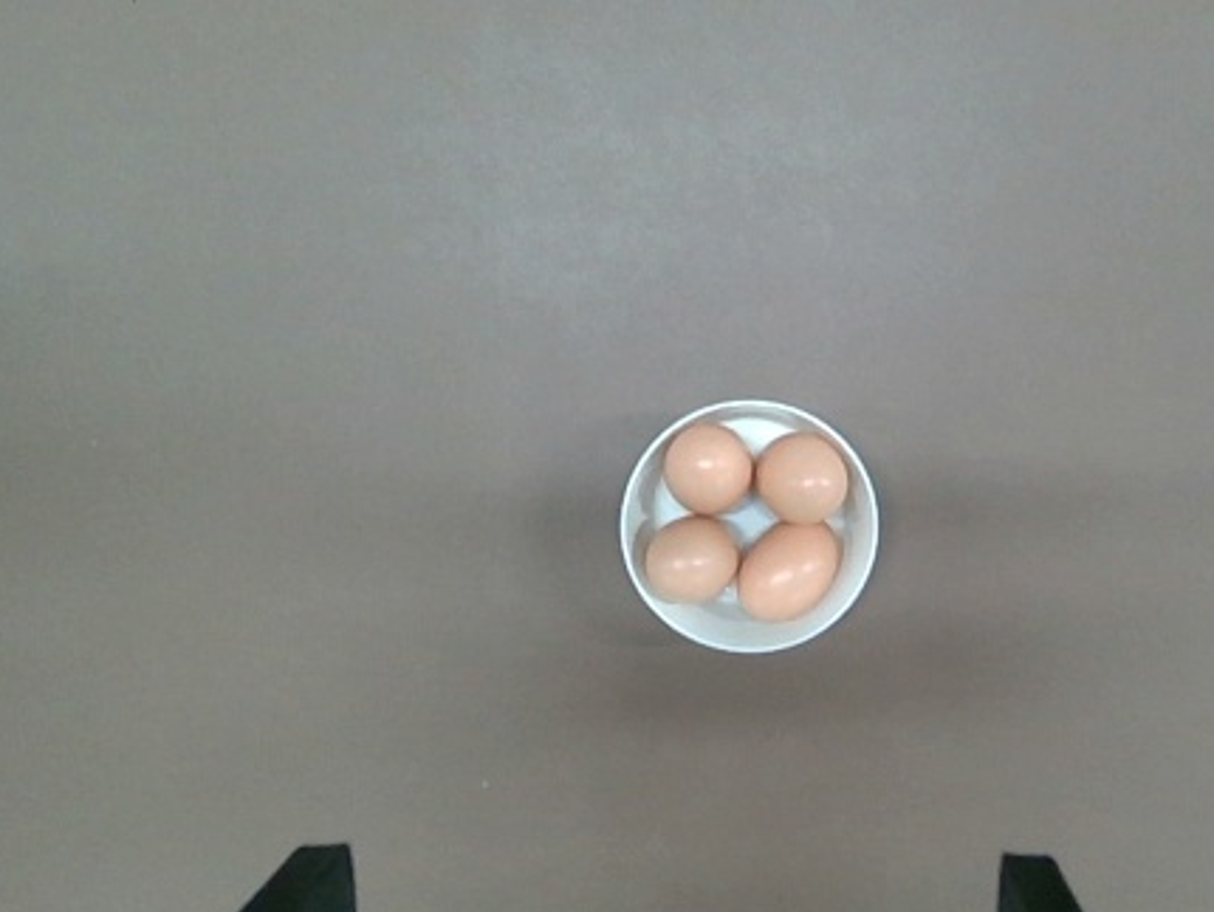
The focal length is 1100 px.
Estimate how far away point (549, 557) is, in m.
0.557
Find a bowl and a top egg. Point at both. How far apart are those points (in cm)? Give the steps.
Bowl: pixel (715, 622), depth ≈ 52.5 cm
Top egg: pixel (704, 461), depth ≈ 49.8 cm
Difference in the image plane ≈ 7.7 cm
Depth difference = 52.5 - 49.8 = 2.7 cm
Total distance = √(difference in the image plane² + depth difference²) = √(7.7² + 2.7²) = 8.2 cm
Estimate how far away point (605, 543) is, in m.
0.556
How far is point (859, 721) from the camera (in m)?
0.573
